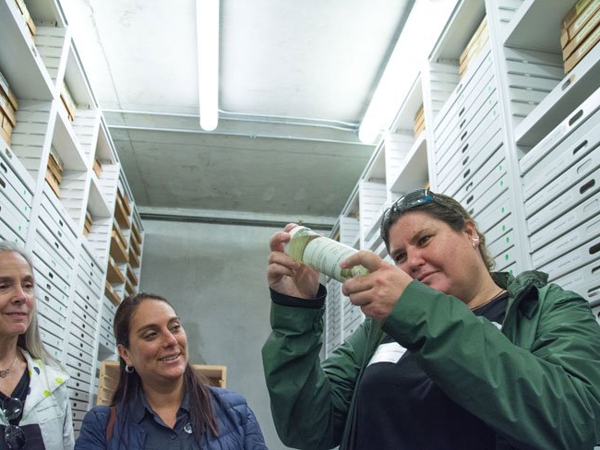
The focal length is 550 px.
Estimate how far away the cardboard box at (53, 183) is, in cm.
360.7
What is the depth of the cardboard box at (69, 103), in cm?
389.2
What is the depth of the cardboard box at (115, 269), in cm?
519.1
